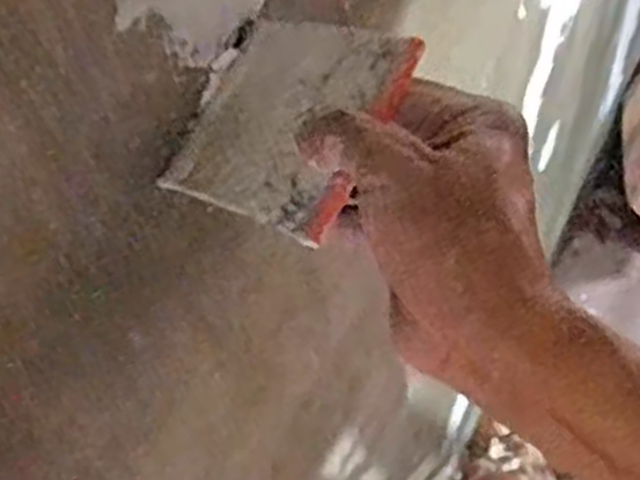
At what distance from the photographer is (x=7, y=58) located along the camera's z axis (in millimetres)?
276

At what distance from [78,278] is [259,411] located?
0.288m

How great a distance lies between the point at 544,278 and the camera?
10.74 inches

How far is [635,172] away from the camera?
2.359 meters

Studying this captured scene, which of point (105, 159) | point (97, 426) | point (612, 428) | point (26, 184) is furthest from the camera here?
point (97, 426)

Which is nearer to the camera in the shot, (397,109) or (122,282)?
(397,109)

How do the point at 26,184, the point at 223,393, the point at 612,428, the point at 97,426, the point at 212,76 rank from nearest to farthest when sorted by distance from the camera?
the point at 612,428 < the point at 26,184 < the point at 212,76 < the point at 97,426 < the point at 223,393

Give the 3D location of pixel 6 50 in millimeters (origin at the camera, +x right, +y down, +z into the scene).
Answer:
(-88, -53, 275)

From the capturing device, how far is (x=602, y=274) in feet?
7.937

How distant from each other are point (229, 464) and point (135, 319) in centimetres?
23.1

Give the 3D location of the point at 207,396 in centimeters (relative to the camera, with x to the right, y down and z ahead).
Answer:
(-6.4, 9.0, 52.6)

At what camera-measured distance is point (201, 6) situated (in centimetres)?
35.7

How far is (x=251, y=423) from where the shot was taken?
24.52 inches

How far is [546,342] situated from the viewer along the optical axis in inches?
10.48

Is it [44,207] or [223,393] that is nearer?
[44,207]

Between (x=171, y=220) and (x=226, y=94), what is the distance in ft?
0.202

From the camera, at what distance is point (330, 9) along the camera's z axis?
1.546 feet

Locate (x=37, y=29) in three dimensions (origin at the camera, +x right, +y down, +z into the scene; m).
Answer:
(-0.082, -0.061, 0.282)

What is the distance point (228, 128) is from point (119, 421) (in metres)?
0.163

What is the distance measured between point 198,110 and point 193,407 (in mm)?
197

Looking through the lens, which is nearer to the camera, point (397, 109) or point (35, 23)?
point (35, 23)

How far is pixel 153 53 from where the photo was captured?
0.342 meters

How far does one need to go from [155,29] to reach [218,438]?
0.308 m
